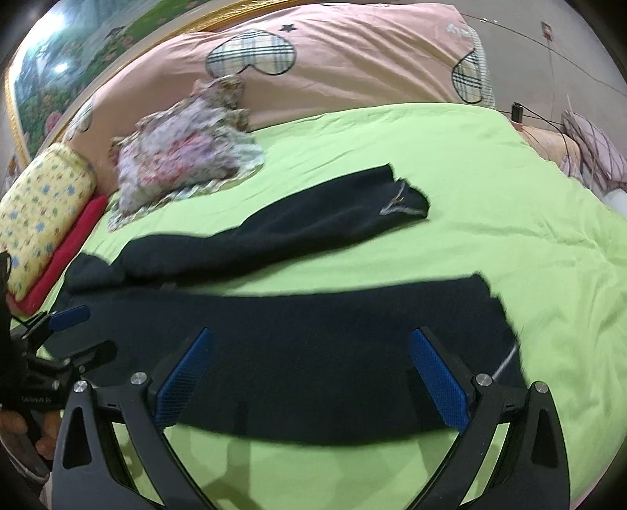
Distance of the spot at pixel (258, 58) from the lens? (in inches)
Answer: The distance between the lens and the spot at pixel (258, 58) is 16.0 inches.
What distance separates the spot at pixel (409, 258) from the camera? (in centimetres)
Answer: The camera is separated from the spot at pixel (409, 258) by 20.9 centimetres.
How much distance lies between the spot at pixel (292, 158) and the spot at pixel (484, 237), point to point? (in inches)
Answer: The vector from the spot at pixel (292, 158) to the spot at pixel (484, 237) has a length of 14.2 inches.
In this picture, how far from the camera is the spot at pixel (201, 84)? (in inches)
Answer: The camera sees the spot at pixel (201, 84) at a depth of 15.8 inches.
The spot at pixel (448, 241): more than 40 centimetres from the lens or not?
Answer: No
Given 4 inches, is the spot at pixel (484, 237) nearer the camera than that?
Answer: No
